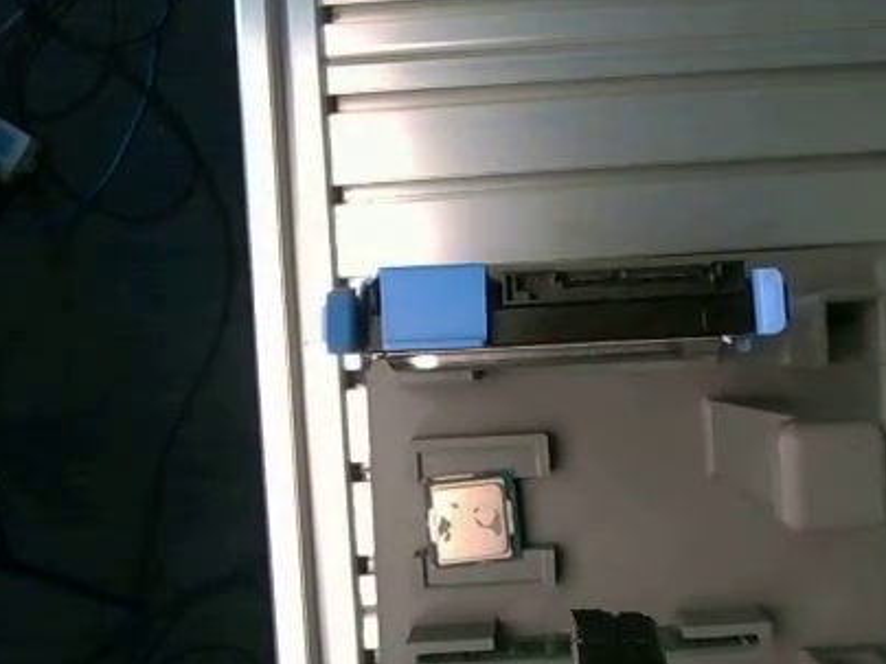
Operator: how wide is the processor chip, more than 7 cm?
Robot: No.
